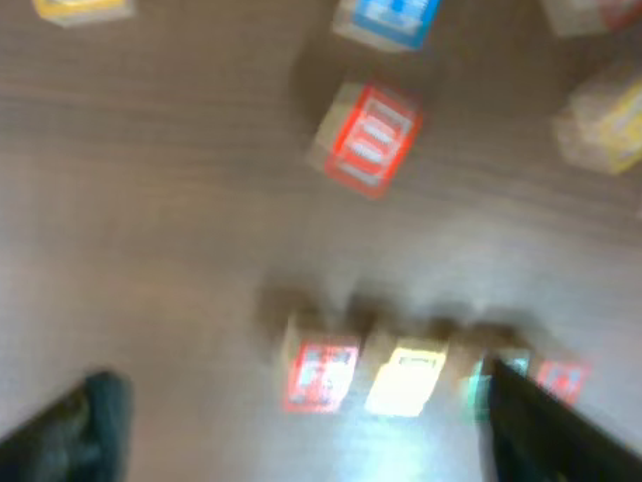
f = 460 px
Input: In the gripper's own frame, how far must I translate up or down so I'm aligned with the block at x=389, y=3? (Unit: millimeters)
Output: For the arm to point straight at the block at x=389, y=3, its up/down shift in the gripper frame is 73 mm up.
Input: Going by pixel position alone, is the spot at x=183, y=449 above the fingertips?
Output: No.
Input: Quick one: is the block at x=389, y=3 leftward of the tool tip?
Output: No
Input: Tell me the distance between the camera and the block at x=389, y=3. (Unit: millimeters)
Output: The camera is 174 mm from the block at x=389, y=3.
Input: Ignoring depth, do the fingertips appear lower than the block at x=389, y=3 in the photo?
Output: Yes.
